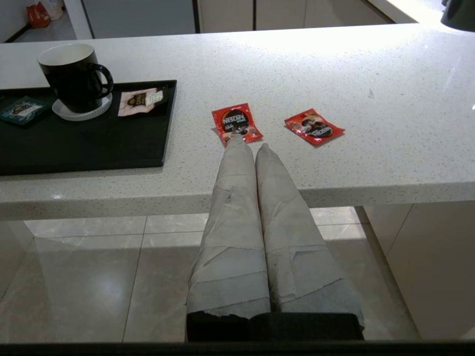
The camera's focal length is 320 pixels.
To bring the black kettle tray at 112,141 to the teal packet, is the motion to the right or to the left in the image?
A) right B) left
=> B)
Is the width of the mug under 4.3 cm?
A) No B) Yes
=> A)
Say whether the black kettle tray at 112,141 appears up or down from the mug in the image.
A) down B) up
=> A)
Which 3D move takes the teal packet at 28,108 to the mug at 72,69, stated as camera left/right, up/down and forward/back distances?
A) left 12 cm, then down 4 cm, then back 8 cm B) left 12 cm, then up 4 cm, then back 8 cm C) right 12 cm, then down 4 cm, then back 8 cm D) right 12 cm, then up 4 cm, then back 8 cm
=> D)
